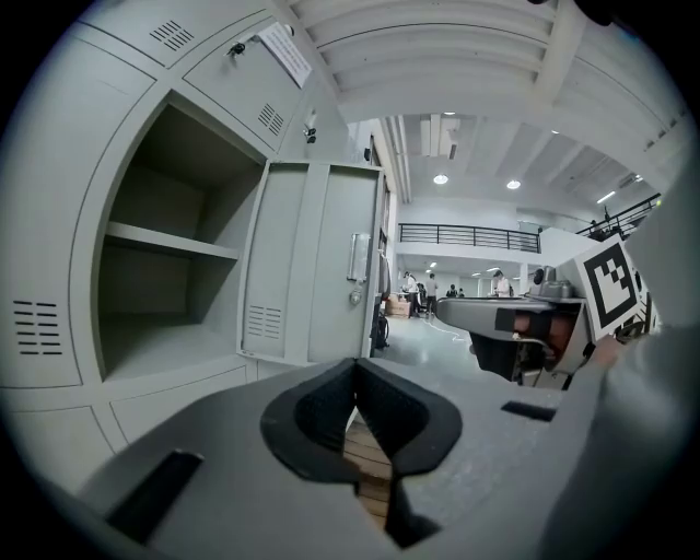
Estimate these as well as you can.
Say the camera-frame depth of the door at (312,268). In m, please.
Estimated at 0.294 metres.
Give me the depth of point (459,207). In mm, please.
Point (459,207) sits about 5445 millimetres away.
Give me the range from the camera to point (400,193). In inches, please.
Estimated at 224.7 inches.
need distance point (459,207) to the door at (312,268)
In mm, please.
7248 millimetres
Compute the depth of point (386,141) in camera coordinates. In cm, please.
347.4 centimetres, roughly.
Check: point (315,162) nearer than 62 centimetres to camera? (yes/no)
yes
